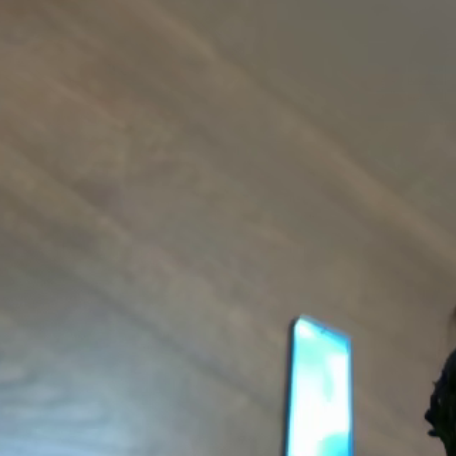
What is the fingertip distance to the phone at column 320, row 391, in meters?
=> 0.403 meters
